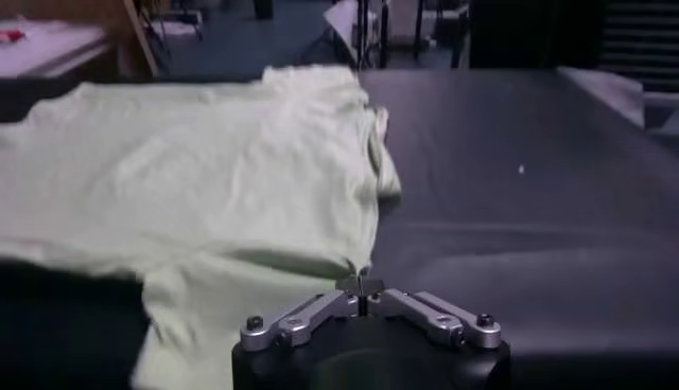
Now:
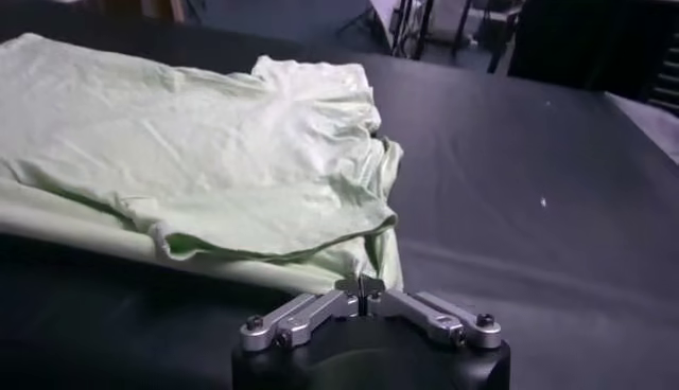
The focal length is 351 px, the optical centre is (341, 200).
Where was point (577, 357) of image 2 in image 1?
[568, 286]
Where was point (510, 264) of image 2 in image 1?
[500, 224]
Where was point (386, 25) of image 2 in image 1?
[348, 42]
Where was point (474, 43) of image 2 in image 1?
[433, 44]
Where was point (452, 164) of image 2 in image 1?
[434, 152]
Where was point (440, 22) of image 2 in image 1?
[397, 29]
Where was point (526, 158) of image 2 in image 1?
[498, 135]
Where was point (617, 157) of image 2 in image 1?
[576, 120]
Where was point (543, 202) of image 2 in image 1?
[519, 170]
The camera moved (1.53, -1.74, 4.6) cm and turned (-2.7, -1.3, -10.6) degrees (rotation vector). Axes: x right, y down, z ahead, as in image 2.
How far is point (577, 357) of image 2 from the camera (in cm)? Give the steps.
In image 1: (568, 286)
Lens distortion: small
Without the rotation = (568, 286) rotated by (2.7, 1.3, 10.6) degrees = (558, 311)
Parallax in y = 311 - 357 = -46 px
Pixels from centre = 311 - 200 = 111 px
Depth = (focal length * move down - pixels from centre * move ahead) / parallax = (351 * (-1.74) - 111 * 4.6) / (-46) = (-610.74 - 510.6) / (-46) = -1121.34 / (-46) = 24.4 cm
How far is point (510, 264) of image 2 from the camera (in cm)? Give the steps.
In image 1: (500, 224)
Lens distortion: small
Without the rotation = (500, 224) rotated by (2.7, 1.3, 10.6) degrees = (503, 237)
Parallax in y = 237 - 264 = -27 px
Pixels from centre = 237 - 200 = 37 px
Depth = (focal length * move down - pixels from centre * move ahead) / parallax = (351 * (-1.74) - 37 * 4.6) / (-27) = (-610.74 - 170.2) / (-27) = -780.94 / (-27) = 28.9 cm
